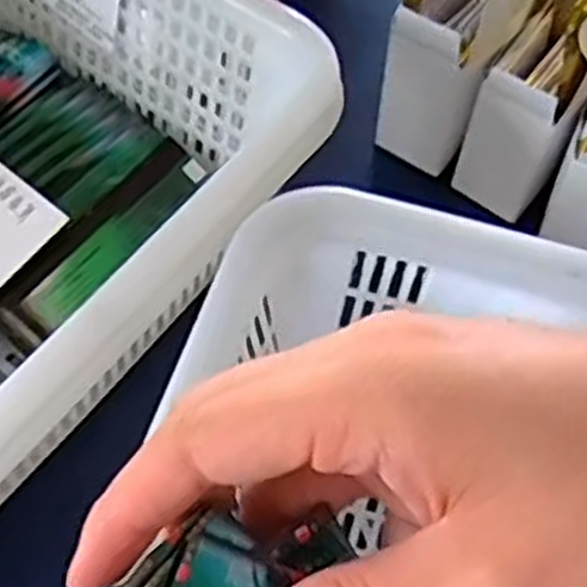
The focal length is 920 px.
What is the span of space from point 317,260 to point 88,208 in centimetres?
13.8

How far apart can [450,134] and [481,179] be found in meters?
0.030

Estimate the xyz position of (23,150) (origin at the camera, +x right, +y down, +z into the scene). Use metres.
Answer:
(-0.135, -0.070, 0.471)

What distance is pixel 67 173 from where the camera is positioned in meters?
0.466

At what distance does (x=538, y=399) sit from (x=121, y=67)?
14.18 inches

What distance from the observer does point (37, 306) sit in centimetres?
42.7

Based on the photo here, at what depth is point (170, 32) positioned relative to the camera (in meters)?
0.454

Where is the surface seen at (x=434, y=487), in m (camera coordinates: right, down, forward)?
(0.029, 0.040, 0.187)

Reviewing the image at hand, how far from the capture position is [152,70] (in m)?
0.476

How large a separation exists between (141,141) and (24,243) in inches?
3.21

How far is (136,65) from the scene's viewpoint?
1.575 ft

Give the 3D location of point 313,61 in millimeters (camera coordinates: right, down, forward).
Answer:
(9, -99, 408)

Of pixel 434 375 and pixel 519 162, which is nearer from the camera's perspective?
pixel 434 375

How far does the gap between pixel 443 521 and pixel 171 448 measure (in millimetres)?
62

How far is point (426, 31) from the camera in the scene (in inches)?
17.63

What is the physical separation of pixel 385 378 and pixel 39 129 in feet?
1.128

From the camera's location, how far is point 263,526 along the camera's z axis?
23.9 centimetres

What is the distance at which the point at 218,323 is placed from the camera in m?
0.344

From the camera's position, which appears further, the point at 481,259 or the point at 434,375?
the point at 481,259

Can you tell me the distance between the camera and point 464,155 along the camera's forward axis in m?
0.494

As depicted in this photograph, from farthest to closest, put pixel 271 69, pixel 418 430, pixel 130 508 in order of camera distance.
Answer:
pixel 271 69
pixel 130 508
pixel 418 430

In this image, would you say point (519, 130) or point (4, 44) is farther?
point (4, 44)

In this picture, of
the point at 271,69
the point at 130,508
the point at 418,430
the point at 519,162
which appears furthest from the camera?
the point at 519,162
